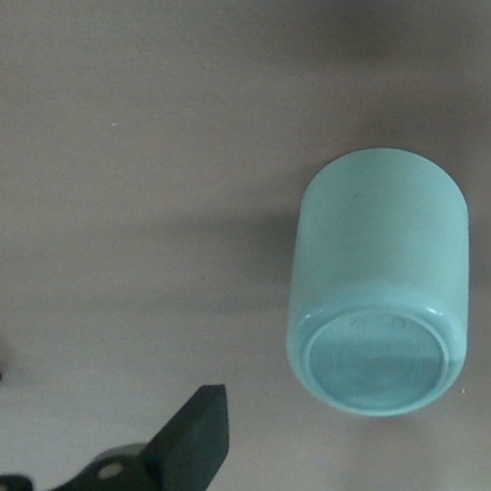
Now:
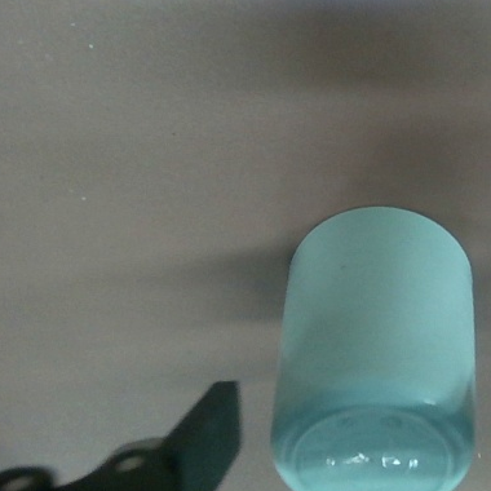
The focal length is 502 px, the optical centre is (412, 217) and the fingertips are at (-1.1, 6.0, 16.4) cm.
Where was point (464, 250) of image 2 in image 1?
[462, 193]
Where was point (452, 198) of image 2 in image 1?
[453, 146]
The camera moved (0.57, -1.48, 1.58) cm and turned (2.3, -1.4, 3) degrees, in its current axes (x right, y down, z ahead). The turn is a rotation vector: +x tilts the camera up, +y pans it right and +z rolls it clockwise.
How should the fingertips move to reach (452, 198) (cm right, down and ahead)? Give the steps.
In image 1: (453, 146)
Lens distortion: small
Without the rotation = (453, 146) rotated by (-2.3, 1.4, -3) degrees = (462, 164)
Shift in y = 164 − 198 = -34 px
Pixels from centre = 164 − 217 = -53 px
Depth = (focal length × move down − pixels from centre × move ahead) ÷ shift = (502 × (-1.48) − (-53) × 1.58) ÷ (-34) = (-742.96 − (-83.74)) ÷ (-34) = -659.22 ÷ (-34) = 19.4 cm
Right of the camera = (x − centre x) × depth ÷ focal length = (452 − 412) × 19.4 ÷ 502 = 1.5 cm
Down from the camera = (y − centre y) × depth ÷ focal length = (198 − 217) × 19.4 ÷ 502 = -0.7 cm
From the fingertips = (right, down, depth) − fingertips = (1.5, -0.7, 19.4) − (-1.1, 6.0, 16.4) = (2.6, -6.7, 3.0) cm
Would closing now pinch that exact spot? no
